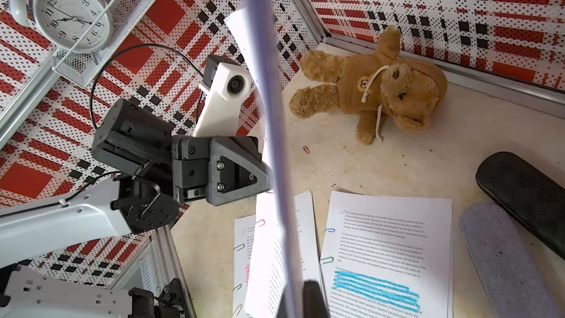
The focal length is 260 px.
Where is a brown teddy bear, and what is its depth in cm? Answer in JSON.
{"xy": [374, 86], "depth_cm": 50.1}
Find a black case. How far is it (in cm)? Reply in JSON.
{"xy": [547, 210], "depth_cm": 32.7}
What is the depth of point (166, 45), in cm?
62.4
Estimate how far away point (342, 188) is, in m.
0.535
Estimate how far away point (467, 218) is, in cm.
37.0
